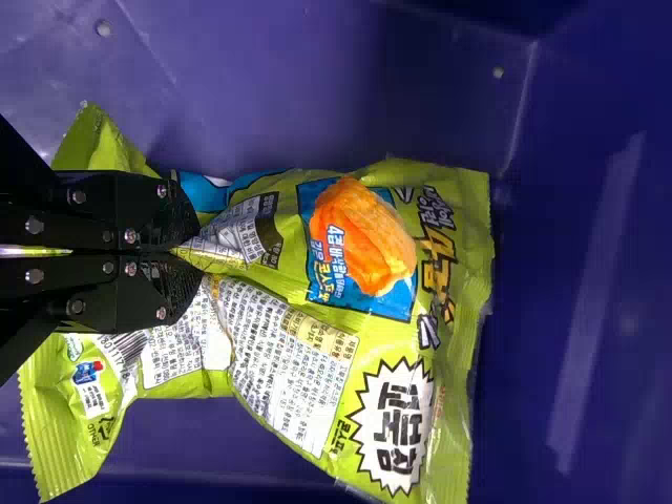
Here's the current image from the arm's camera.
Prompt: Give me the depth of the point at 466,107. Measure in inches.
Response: 10.0 inches

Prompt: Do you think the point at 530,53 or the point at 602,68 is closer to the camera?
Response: The point at 602,68

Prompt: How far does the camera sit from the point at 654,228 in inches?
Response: 6.5 inches

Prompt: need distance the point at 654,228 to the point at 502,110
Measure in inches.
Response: 4.9 inches

